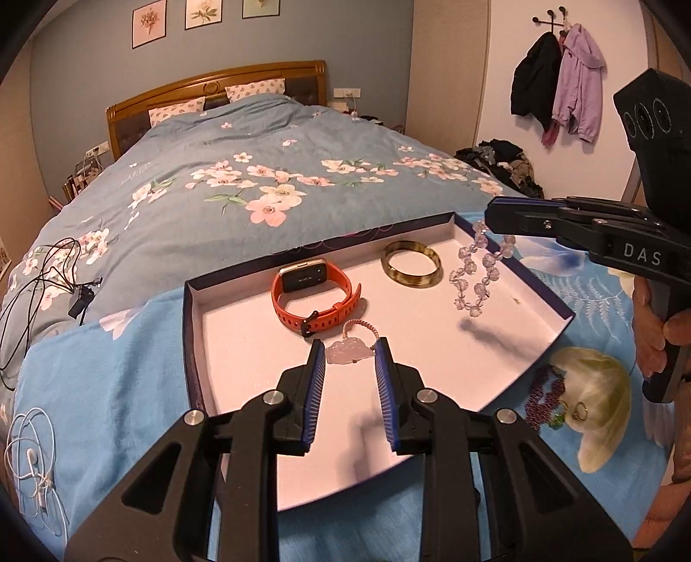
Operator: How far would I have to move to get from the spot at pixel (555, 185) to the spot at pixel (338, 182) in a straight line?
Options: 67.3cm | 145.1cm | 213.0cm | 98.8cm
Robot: 145.1cm
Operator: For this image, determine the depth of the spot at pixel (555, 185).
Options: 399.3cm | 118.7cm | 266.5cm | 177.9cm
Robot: 118.7cm
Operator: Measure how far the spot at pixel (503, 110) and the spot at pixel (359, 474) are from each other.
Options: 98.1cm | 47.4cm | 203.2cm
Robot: 203.2cm
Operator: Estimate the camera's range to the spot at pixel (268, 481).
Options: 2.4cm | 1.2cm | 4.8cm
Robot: 4.8cm
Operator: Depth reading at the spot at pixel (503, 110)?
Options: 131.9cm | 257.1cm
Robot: 131.9cm
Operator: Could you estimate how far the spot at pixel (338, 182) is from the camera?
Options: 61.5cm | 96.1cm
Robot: 61.5cm
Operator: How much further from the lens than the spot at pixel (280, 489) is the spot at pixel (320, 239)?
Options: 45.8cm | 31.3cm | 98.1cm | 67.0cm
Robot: 31.3cm
